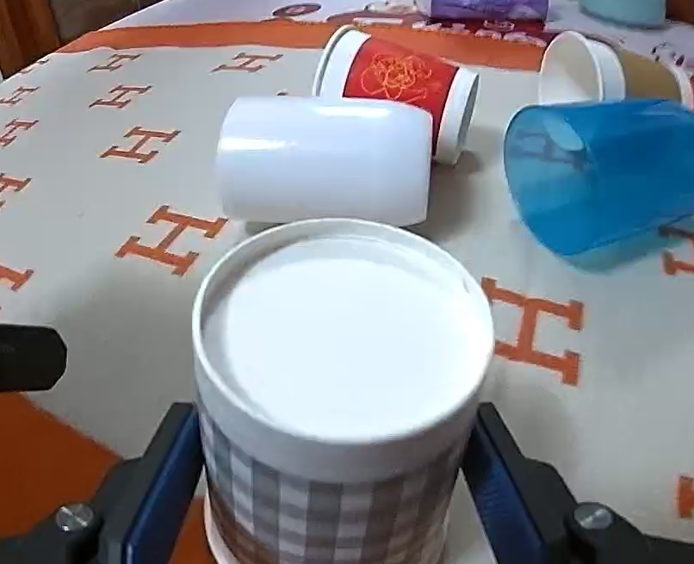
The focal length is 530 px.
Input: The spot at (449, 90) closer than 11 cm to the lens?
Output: no
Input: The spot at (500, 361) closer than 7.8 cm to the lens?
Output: no
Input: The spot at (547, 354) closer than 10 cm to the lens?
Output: no
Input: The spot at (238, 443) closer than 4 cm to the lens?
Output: no
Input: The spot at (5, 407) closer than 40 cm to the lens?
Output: yes
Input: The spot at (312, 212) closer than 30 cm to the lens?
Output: yes
